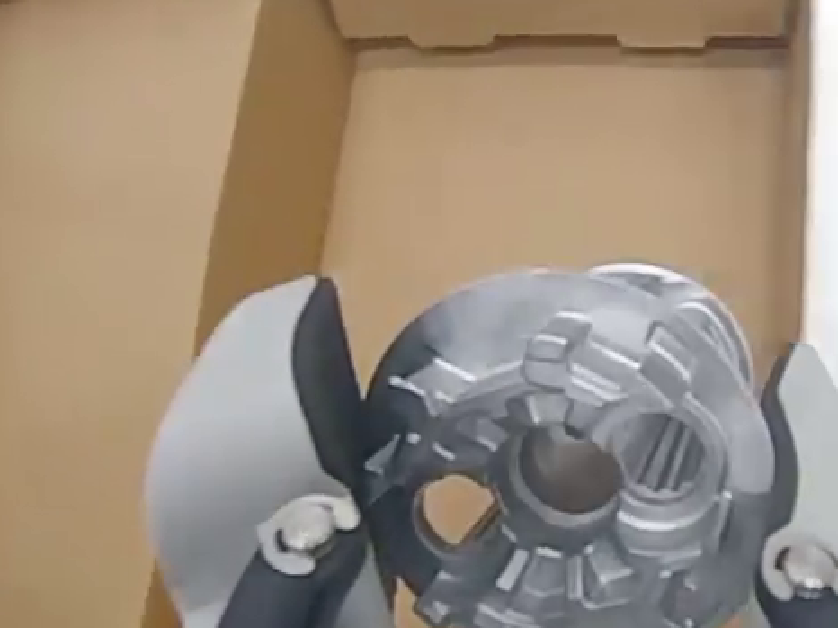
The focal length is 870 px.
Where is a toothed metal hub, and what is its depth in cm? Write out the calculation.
Position in the image: (597, 405)
Opposite edges: (369, 468), (772, 468)
Size in the image = 772 - 369 = 403 px
Actual size ≈ 5.3 cm
Depth = focal length · actual size / size in the image = 870 · 5.3 / 403 = 11.4 cm
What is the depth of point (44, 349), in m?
0.351
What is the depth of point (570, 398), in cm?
10.9
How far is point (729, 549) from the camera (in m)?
0.113
